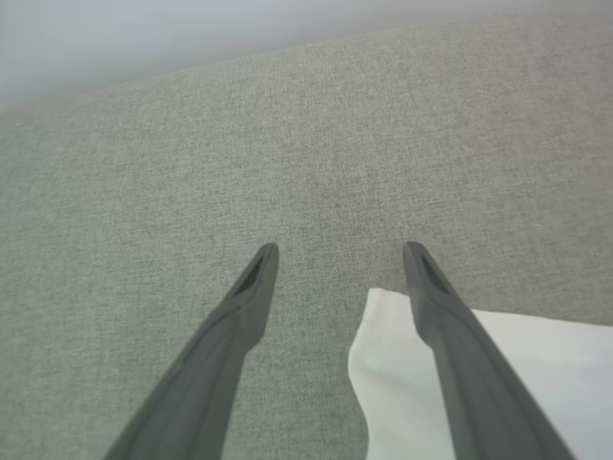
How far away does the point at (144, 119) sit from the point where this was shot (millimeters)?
About 174 mm from the camera.
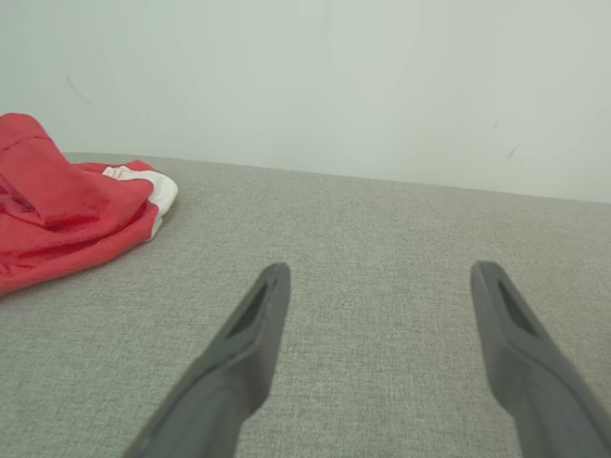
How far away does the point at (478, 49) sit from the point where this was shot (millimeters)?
About 553 mm from the camera.
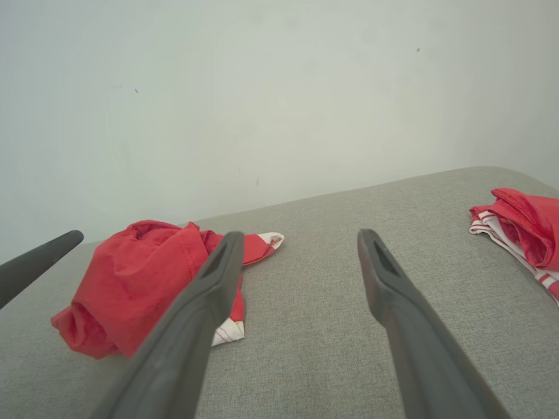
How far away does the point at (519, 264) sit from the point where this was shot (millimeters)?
About 248 mm from the camera.
